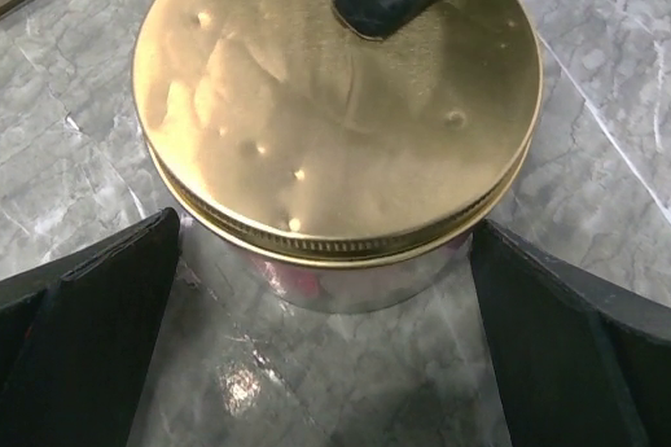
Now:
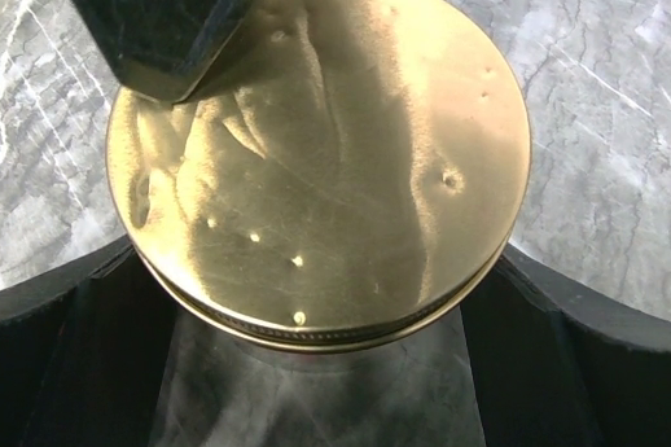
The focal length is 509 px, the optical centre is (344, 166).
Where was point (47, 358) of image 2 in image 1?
on the gripper
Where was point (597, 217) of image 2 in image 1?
out of view
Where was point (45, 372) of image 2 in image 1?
on the gripper
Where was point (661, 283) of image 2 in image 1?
out of view
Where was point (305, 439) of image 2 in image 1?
[444, 353]
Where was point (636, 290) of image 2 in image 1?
out of view
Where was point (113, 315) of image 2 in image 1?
on the gripper
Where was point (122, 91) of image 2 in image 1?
moved
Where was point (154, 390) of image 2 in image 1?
on the gripper
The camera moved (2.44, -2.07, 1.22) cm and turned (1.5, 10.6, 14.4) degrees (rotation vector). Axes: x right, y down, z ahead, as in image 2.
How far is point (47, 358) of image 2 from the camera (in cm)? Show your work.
Match in image 1: it moves with the camera, so can't triangulate
Depth by eye: about 7.4 cm
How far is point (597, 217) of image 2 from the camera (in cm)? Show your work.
Match in image 1: out of view, so can't triangulate
Depth by eye: about 16.4 cm
